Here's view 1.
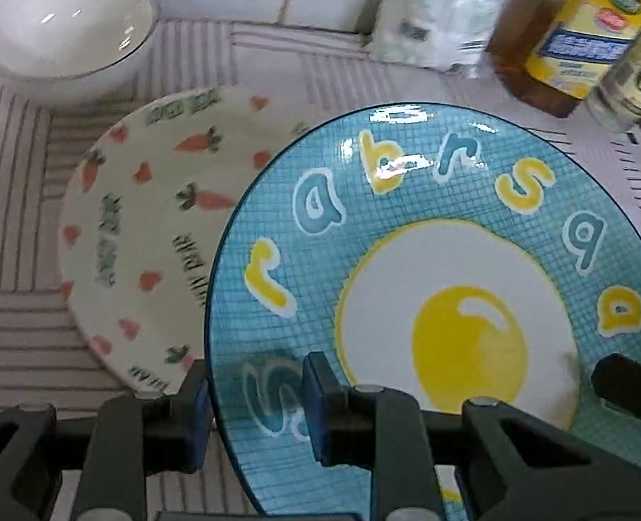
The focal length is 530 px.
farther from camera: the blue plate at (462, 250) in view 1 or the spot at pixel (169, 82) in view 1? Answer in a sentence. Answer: Measured from the camera, the farther of the blue plate at (462, 250) in view 1 and the spot at pixel (169, 82) in view 1 is the spot at pixel (169, 82) in view 1.
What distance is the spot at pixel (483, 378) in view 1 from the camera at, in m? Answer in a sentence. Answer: Relative to the camera, the spot at pixel (483, 378) in view 1 sits at a depth of 0.185 metres.
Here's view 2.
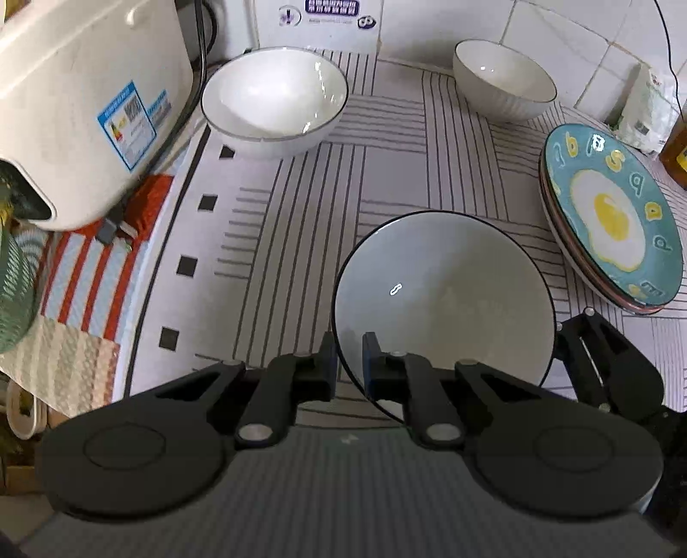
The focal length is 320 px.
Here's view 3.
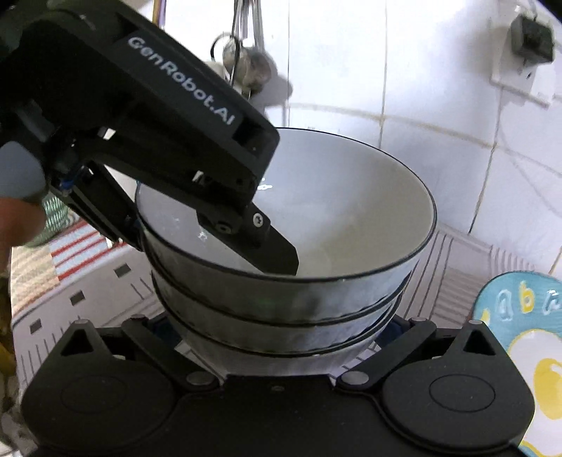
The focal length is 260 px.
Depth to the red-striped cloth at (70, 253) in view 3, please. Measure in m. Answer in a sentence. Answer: Along the camera's viewing axis, the red-striped cloth at (70, 253) in view 3 is 0.265 metres out.
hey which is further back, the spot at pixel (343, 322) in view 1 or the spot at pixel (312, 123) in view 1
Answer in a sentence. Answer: Out of the spot at pixel (343, 322) in view 1 and the spot at pixel (312, 123) in view 1, the one further from the camera is the spot at pixel (312, 123) in view 1.
